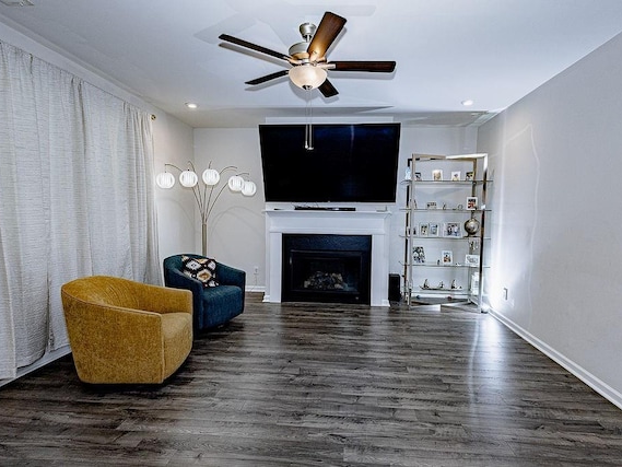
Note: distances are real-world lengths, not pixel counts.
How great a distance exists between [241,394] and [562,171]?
11.6 feet

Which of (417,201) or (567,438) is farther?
(417,201)

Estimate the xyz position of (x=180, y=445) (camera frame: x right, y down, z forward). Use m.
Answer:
(-0.77, 1.26, 1.99)

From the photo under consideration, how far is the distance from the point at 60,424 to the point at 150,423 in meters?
0.57

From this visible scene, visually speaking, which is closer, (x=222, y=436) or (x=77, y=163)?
(x=222, y=436)

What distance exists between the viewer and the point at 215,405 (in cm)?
241

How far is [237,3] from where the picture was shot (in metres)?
2.28

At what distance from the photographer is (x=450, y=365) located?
3.01m

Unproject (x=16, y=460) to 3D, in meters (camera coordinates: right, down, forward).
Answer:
(-1.61, 1.25, 1.88)

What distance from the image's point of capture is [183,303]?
319 centimetres

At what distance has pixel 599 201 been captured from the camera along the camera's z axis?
263cm

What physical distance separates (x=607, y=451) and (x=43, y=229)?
438cm

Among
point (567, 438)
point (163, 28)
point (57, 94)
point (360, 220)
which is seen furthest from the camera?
point (360, 220)

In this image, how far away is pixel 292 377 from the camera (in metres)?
2.80

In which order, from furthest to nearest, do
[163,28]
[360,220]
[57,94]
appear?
[360,220], [57,94], [163,28]

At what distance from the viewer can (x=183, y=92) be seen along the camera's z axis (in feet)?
13.3

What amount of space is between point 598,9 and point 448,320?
134 inches

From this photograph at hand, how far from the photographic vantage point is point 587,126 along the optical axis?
2807mm

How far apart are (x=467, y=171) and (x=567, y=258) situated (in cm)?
262

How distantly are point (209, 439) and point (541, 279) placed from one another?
3465mm

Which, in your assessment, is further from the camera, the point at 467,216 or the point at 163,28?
the point at 467,216

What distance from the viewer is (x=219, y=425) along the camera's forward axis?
2171 millimetres

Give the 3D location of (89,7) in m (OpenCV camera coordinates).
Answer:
(-1.54, -1.58, 2.37)
